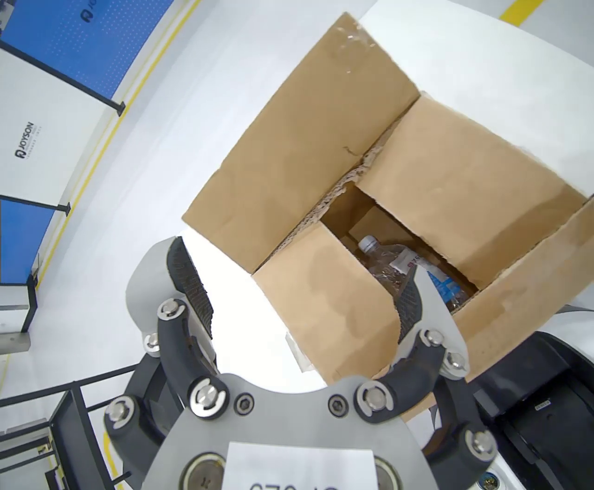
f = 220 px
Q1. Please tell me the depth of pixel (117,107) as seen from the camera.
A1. 212.6 centimetres or so.

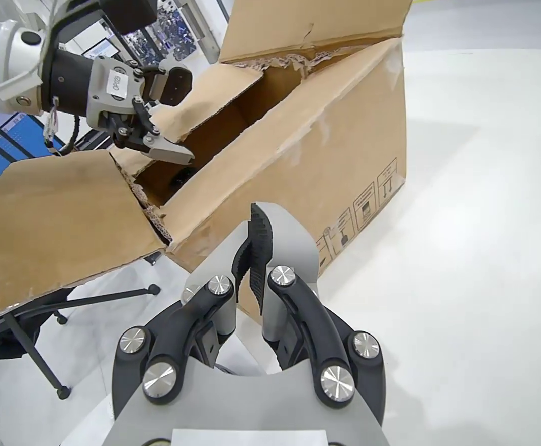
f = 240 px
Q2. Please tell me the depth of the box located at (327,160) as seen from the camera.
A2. 19.3 centimetres or so.

